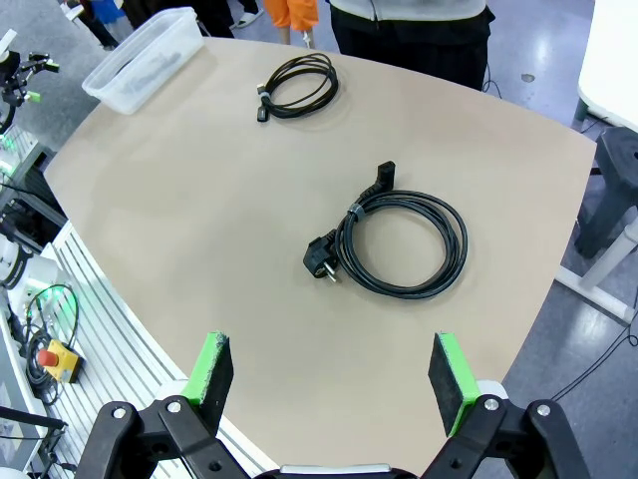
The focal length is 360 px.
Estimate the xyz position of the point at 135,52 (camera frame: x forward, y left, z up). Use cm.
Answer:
(83.8, 53.5, 55.8)

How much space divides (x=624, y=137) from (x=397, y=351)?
1143 millimetres

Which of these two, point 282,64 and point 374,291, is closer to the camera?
point 374,291

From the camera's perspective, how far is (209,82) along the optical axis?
28.80 inches

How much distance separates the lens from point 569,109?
1454 millimetres

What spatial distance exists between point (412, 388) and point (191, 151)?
54.8 centimetres

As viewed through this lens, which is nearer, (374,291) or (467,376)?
(467,376)

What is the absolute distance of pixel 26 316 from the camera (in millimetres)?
726

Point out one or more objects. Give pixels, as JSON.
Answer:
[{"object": "power cord", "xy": [399, 244]}]

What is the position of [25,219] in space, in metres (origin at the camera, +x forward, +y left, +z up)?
(1.905, 2.056, 0.190)

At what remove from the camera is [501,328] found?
357 mm

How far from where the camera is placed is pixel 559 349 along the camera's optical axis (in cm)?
103.3

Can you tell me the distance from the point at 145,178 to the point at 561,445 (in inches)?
28.65

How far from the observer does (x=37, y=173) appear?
5.974 ft

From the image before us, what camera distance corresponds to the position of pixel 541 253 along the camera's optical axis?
1.236ft

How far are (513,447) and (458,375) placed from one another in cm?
3.1

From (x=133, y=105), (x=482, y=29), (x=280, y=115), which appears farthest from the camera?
(x=133, y=105)

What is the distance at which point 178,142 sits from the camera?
660 mm
